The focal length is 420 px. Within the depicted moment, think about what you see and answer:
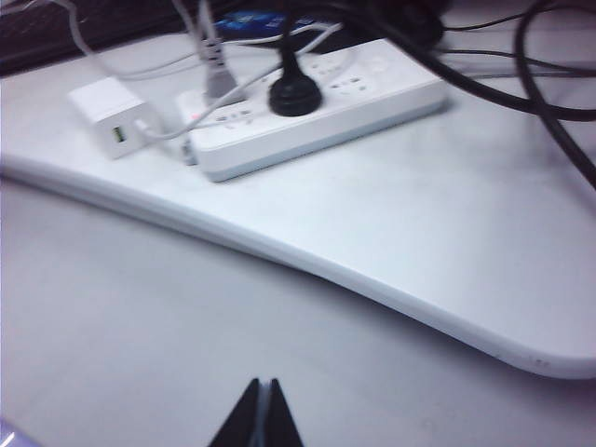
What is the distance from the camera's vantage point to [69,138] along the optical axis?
347 millimetres

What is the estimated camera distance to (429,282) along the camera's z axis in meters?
0.205

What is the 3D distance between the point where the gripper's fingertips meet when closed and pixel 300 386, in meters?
0.141

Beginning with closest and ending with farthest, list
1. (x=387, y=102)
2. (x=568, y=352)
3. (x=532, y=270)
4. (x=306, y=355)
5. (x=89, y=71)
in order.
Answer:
(x=568, y=352) → (x=532, y=270) → (x=306, y=355) → (x=387, y=102) → (x=89, y=71)

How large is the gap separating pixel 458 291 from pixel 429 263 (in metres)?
0.021

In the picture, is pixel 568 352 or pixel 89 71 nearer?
pixel 568 352

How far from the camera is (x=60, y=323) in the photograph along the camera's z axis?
0.883 feet

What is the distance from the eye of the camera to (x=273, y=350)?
0.243 metres

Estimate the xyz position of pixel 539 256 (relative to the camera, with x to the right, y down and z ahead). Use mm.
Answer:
(116, 17, 210)

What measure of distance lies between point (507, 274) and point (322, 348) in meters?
0.106

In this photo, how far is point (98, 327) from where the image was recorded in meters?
0.264

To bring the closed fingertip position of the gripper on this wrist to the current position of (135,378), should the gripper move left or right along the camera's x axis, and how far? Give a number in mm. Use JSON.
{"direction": "left", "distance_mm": 85}

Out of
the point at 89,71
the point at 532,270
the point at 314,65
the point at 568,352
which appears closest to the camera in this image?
the point at 568,352

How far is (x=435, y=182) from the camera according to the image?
0.260 meters

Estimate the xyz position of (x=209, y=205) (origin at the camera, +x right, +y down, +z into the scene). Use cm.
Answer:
(-5.9, -1.1, 26.5)

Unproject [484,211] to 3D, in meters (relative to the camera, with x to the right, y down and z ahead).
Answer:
(0.101, -0.006, 0.236)

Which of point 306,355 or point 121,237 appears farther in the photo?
point 121,237

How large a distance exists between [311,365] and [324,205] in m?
0.092

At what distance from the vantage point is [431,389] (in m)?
0.220

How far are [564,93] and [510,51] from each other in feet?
0.294

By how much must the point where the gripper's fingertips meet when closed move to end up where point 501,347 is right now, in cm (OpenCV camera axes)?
(9.3, 1.6, 8.4)

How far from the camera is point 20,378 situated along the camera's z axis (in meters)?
0.243

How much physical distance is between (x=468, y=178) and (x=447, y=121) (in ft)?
0.218

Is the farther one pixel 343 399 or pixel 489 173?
pixel 489 173

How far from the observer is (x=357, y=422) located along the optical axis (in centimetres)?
21.2

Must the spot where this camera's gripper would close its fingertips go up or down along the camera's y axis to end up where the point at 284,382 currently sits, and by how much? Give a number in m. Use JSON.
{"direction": "down", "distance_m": 0.049}

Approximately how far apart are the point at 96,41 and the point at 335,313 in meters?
0.427
